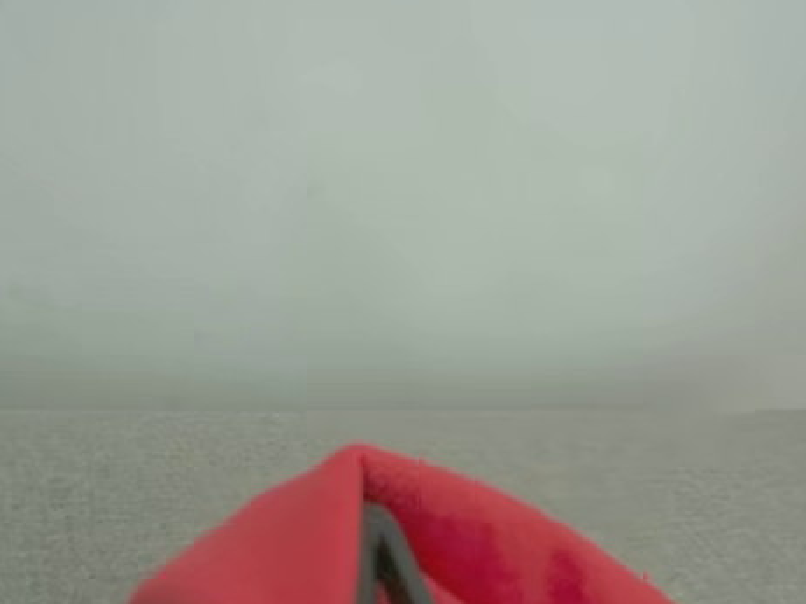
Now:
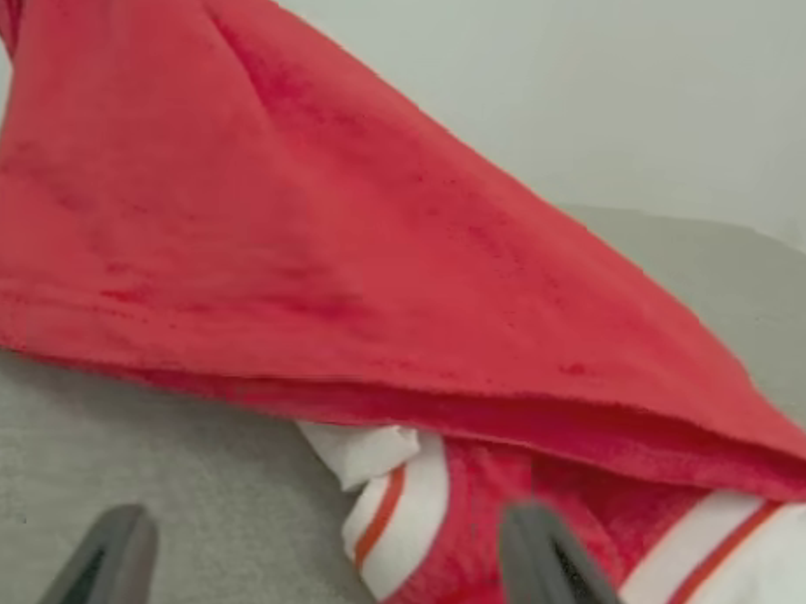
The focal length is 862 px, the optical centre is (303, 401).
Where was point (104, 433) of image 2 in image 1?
out of view
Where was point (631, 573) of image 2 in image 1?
out of view
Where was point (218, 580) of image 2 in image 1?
out of view
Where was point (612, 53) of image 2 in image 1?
out of view
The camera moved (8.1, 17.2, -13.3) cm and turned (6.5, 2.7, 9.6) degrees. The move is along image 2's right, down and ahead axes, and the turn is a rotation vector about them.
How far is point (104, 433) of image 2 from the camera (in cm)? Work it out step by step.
Same point in image 1: out of view, so can't triangulate
Estimated depth: about 22.0 cm
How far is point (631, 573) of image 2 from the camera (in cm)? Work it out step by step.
Same point in image 1: out of view, so can't triangulate
Estimated depth: about 19.0 cm
